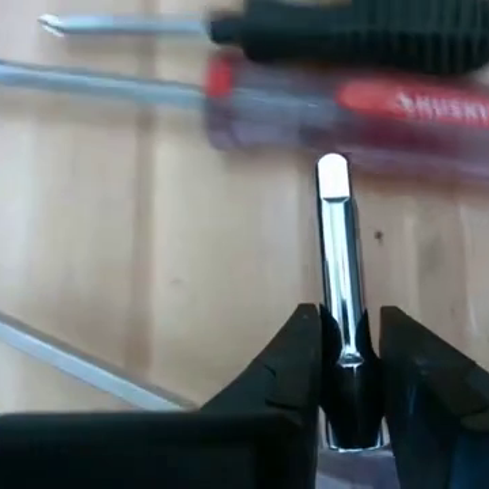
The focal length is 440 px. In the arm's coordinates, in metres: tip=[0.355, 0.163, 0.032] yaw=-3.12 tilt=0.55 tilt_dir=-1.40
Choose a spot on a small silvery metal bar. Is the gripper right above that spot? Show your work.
Small silvery metal bar: at (336, 245)
Going straight down, the gripper lands at: (352, 321)
Offset right in the image ≈ -0.004 m
Offset up in the image ≈ 0.017 m
Image right, in the arm's axes = (cos(yaw), sin(yaw)) = (cos(-3.12), sin(-3.12)) = (-1.000, -0.022)
Image up, in the arm's axes = (-sin(yaw), cos(yaw)) = (0.022, -1.000)
Move = offset right * image right + offset up * image up = -0.004 * (-1.000, -0.022) + 0.017 * (0.022, -1.000) = (0.004, -0.017) m
New position = tip + move = (0.355, 0.163) + (0.004, -0.017) = (0.359, 0.146) m
Distance to move = sqrt(0.004^2 + (-0.017)^2) = 0.017 m
Lined up (within 0.02 m)? 0.017 < 0.02, so yes
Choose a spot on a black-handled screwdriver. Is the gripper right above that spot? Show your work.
Black-handled screwdriver: at (378, 33)
Going straight down, the gripper lands at: (352, 321)
Offset right in the image ≈ 0.009 m
Offset up in the image ≈ 0.085 m
Image right, in the arm's axes = (cos(yaw), sin(yaw)) = (cos(-3.12), sin(-3.12)) = (-1.000, -0.022)
Image up, in the arm's axes = (-sin(yaw), cos(yaw)) = (0.022, -1.000)
Move = offset right * image right + offset up * image up = 0.009 * (-1.000, -0.022) + 0.085 * (0.022, -1.000) = (-0.007, -0.085) m
New position = tip + move = (0.355, 0.163) + (-0.007, -0.085) = (0.348, 0.078) m
Distance to move = sqrt((-0.007)^2 + (-0.085)^2) = 0.085 m
Lined up (within 0.02 m)? 0.085 >= 0.02, so no
